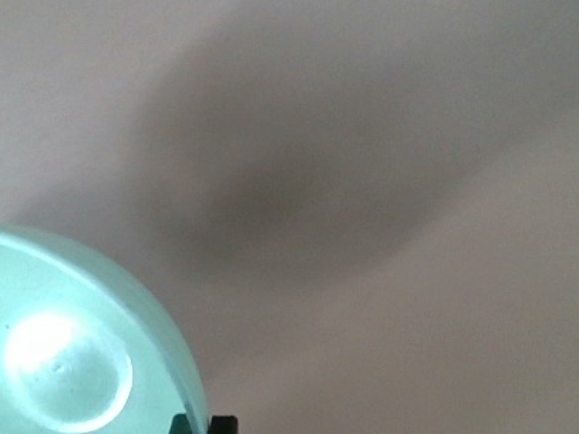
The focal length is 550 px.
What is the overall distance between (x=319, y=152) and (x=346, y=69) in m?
0.040

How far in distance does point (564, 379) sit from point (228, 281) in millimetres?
196

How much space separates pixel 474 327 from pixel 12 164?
0.845 feet

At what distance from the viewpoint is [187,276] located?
0.290m

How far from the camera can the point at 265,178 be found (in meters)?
0.273

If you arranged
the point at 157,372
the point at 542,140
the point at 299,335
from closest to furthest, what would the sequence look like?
the point at 157,372 → the point at 542,140 → the point at 299,335

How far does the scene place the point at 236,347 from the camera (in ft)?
1.011

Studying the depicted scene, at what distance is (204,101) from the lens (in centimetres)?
25.7

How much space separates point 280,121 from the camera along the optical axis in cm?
26.2

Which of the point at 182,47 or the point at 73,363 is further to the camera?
the point at 182,47

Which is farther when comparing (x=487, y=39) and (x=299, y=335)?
(x=299, y=335)

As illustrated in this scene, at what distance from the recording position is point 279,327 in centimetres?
30.6

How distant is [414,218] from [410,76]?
0.231ft

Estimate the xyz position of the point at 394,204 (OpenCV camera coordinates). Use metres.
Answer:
(0.052, -0.006, 0.279)

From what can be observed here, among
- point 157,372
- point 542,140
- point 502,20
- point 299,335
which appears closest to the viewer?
point 157,372

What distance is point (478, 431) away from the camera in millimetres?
334

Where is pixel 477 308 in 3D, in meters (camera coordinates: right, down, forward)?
(0.100, 0.049, 0.303)

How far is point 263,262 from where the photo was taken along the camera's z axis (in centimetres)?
28.8

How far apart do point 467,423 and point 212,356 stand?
0.514ft

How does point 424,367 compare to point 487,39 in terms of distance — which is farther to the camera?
point 424,367

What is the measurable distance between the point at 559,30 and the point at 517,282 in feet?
0.410

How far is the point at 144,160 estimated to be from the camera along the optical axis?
0.877 feet

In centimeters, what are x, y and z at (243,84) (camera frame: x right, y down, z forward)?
(-2.1, -6.0, 25.5)
